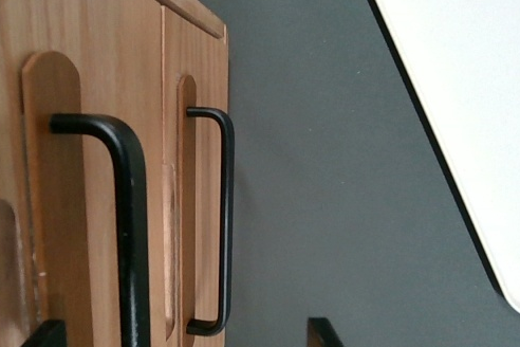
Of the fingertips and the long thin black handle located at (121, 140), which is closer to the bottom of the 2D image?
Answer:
The fingertips
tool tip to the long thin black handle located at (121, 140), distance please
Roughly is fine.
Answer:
Approximately 3 inches
